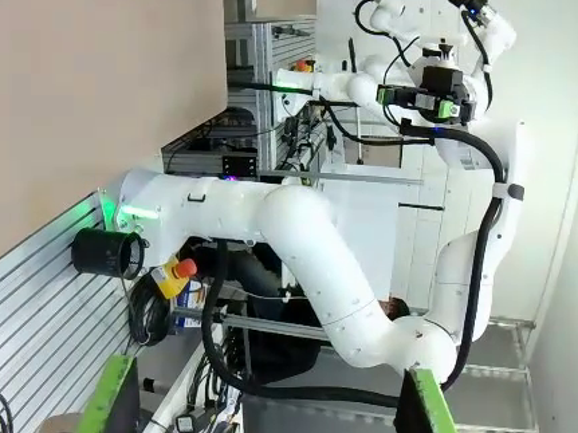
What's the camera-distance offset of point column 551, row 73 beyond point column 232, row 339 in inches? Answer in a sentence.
That's about 66 inches.
